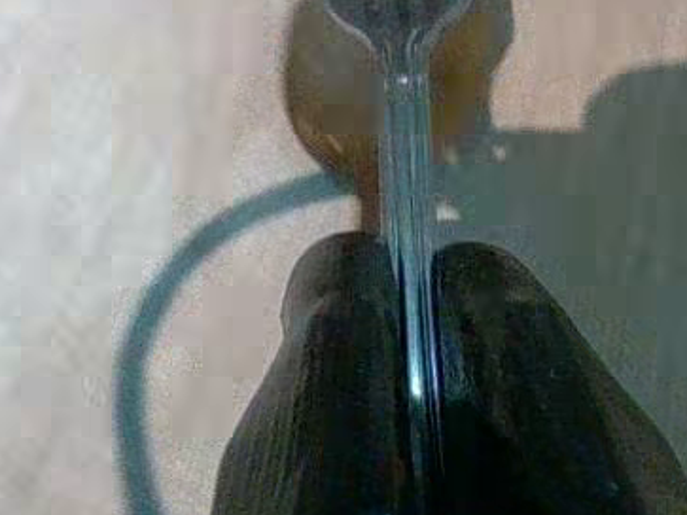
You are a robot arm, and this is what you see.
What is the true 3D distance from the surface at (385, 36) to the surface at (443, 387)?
2.6 inches.

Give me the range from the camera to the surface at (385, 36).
5.0 inches.

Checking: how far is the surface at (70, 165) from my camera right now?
6.3 inches.

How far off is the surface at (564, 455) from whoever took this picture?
2.4 inches.

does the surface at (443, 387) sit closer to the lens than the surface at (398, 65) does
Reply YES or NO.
YES.

